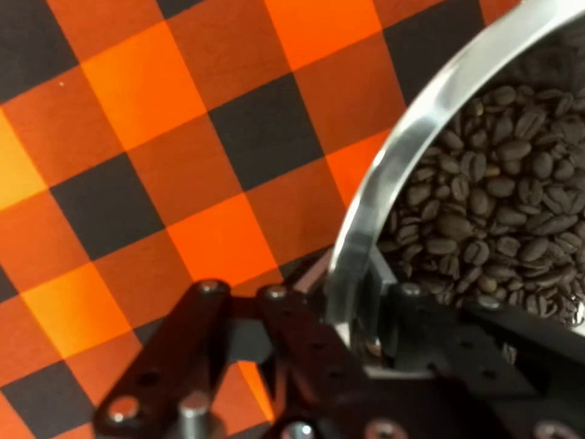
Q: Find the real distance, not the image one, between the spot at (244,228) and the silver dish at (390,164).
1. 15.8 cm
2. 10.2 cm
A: 2. 10.2 cm
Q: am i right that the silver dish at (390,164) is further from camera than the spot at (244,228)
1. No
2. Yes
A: 1. No
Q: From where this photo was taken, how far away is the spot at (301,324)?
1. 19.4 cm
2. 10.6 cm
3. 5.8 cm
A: 2. 10.6 cm
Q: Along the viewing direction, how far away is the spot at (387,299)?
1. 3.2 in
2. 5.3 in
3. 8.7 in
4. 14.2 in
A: 2. 5.3 in
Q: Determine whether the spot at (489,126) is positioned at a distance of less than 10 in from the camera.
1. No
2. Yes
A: 2. Yes
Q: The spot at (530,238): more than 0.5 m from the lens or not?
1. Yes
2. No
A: 2. No
